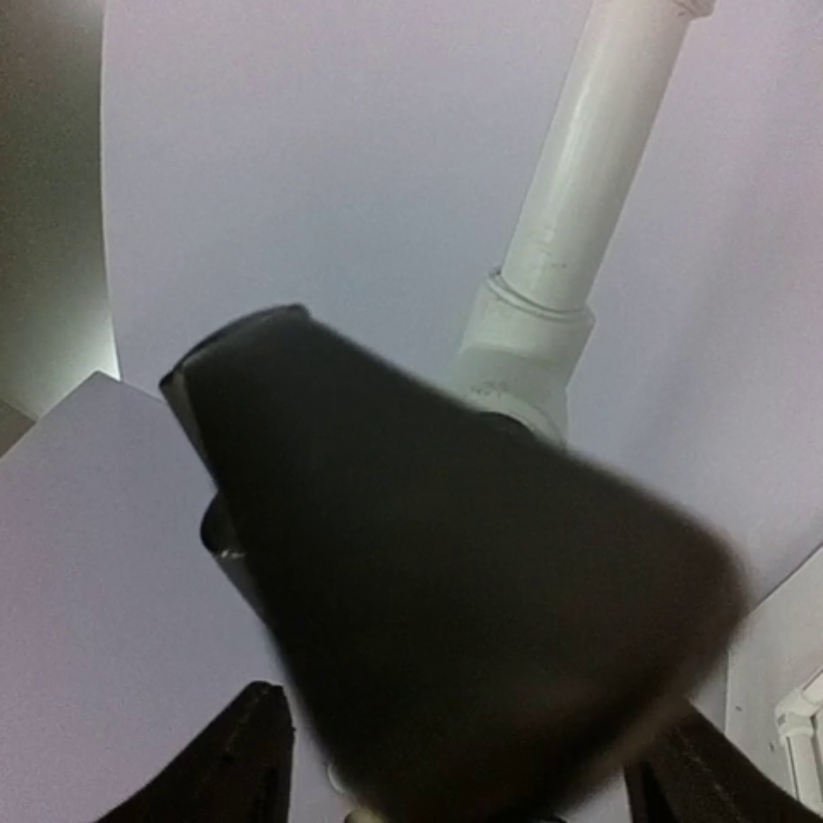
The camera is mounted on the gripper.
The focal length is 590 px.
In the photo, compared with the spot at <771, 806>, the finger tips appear higher.
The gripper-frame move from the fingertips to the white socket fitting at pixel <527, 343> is 0.7 inches to the right, 1.4 inches up and 3.4 inches forward.
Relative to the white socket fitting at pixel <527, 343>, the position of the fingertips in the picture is lower.
